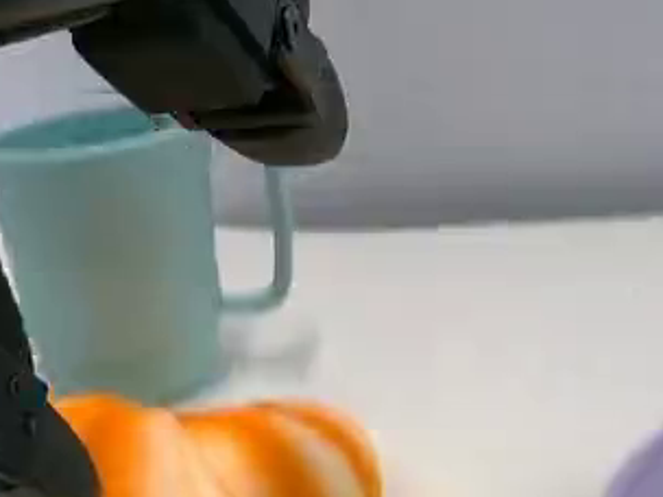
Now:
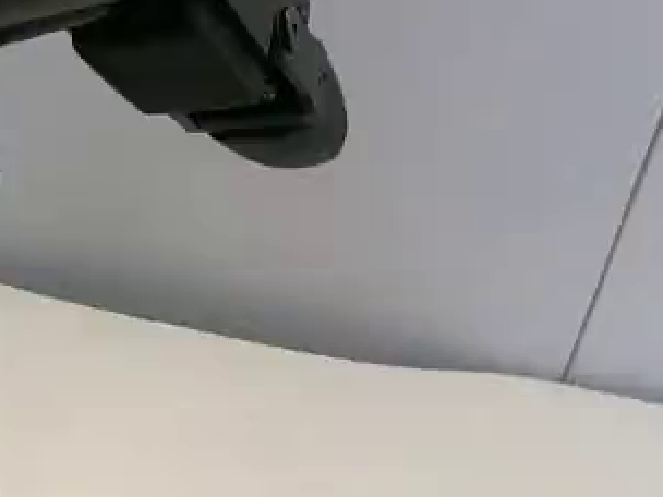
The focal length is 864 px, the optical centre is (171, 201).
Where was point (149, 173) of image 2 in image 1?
[418, 72]
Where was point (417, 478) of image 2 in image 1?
out of view
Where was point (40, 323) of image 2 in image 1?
[356, 255]
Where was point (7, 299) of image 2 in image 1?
[312, 242]
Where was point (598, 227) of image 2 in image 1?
out of view
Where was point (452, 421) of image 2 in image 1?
out of view
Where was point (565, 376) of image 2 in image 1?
out of view
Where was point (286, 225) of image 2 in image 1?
[589, 81]
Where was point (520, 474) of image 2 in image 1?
out of view
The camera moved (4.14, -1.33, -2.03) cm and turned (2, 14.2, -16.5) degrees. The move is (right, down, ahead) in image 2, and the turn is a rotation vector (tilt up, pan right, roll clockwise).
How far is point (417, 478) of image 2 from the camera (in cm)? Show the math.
Match in image 1: out of view, so can't triangulate
Estimated depth ≈ 36.9 cm
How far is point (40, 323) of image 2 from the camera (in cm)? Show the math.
Match in image 1: (356, 255)
Lens distortion: small
With the camera's turn undone = (356, 255) rotated by (-2, -14.2, 16.5) degrees = (115, 303)
Parallax in x = 115 - 40 = 75 px
Pixels from centre = 115 - 171 = -56 px
Depth = (focal length · move right - pixels from centre · move ahead) / parallax = (864 · 4.14 - (-56) · (-2.03)) / 75 = (3576.96 - 113.68) / 75 = 3463.28 / 75 = 46.2 cm
